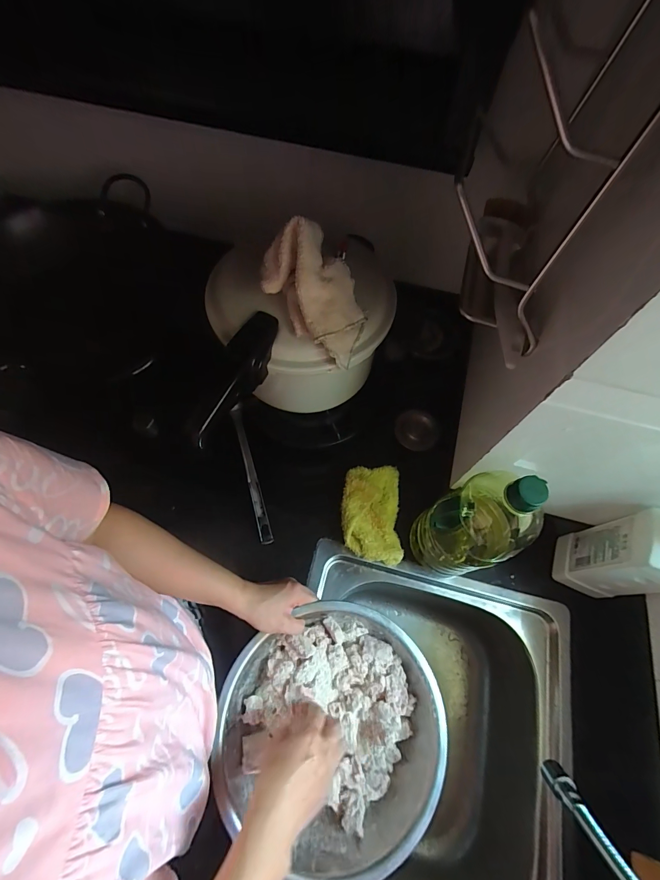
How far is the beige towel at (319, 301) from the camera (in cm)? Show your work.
Endpoints: (275, 238), (356, 343)
Actual span: about 16.2 cm
Span in pixels = sqrt((356 - 275)^2 + (343 - 238)^2) = 133 px
Focal length: about 370 px
Depth = focal length * actual span / span in pixels = 370 * 16.2 / 133 = 45.1 cm
